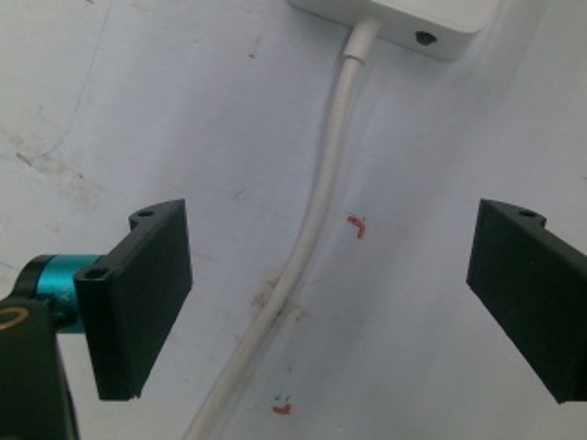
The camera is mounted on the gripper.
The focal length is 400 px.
* **pixel (x=261, y=329) camera range:** 19.3 centimeters
* **range pixel (x=538, y=176) to pixel (x=19, y=131):** 25.4 centimeters
* **pixel (x=19, y=131) depth estimate:** 20.6 centimeters
* **camera range to pixel (x=345, y=99):** 17.4 centimeters
* **far object pixel (x=499, y=290) vs pixel (x=347, y=24):** pixel (x=347, y=24)
* **depth of pixel (x=538, y=176):** 17.3 centimeters
* **camera depth of pixel (x=320, y=46):** 18.3 centimeters
